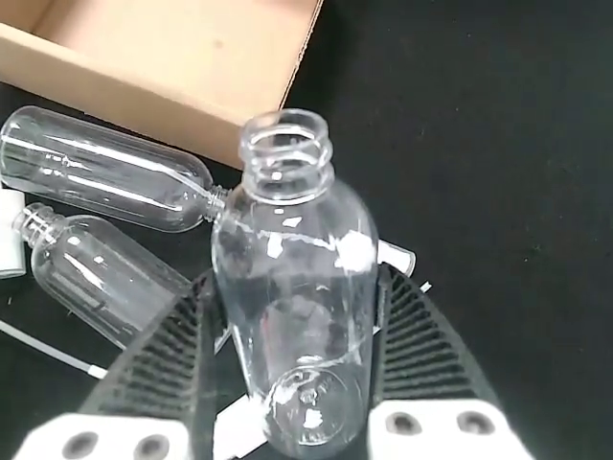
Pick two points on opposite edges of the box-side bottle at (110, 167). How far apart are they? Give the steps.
True size ~ 4.4 cm
Endpoints: (97, 213), (121, 132)
Size in the image = sqrt((121 - 97)**2 + (213 - 132)**2) = 84 px
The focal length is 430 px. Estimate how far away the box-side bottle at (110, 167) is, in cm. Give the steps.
Distance from the camera = focal length * true size / size in the image = 430 * 4.4 / 84 = 22.5 cm
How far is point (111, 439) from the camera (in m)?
0.074
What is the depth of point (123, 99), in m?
0.219
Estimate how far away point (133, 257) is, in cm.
21.3
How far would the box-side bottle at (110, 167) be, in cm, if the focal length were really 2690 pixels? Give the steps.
Distance from the camera = focal length * true size / size in the image = 2690 * 4.4 / 84 = 140.9 cm
